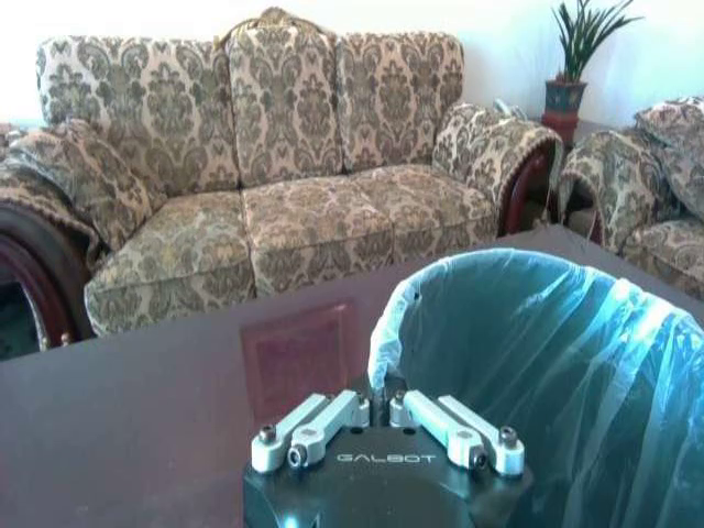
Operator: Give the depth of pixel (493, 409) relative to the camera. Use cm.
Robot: 30.8 cm.
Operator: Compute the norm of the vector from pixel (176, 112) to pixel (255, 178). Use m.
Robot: 0.395 m.
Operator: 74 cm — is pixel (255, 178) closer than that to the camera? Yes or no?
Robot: No.
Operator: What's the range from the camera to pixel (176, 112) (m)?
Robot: 1.572 m.
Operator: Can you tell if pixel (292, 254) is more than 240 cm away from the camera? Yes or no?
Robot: No.
